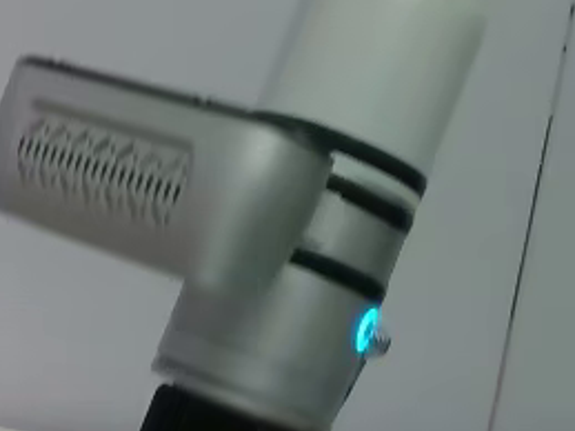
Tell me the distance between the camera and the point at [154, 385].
around 818 mm

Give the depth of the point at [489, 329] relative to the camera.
around 791 mm

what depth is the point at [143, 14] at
around 796 mm

